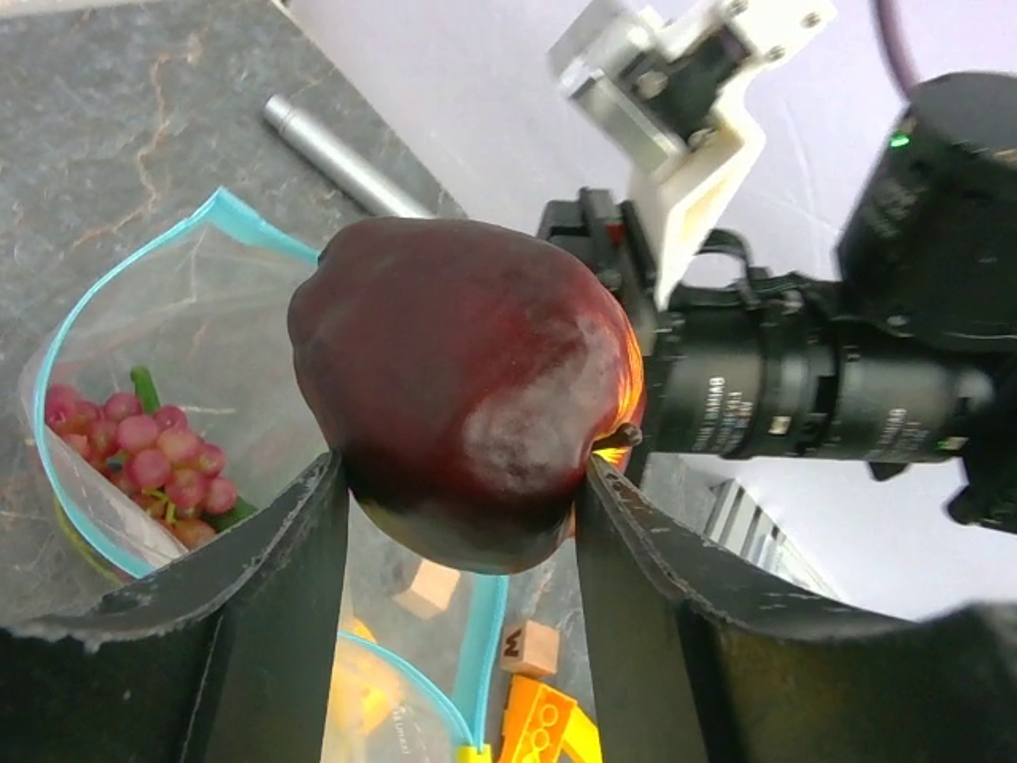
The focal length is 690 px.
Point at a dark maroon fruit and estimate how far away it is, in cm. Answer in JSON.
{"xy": [464, 398], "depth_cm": 12.6}
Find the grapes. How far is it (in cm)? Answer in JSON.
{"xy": [146, 463], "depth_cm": 30.8}
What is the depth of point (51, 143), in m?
0.471
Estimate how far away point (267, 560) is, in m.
0.088
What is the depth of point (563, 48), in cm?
17.7
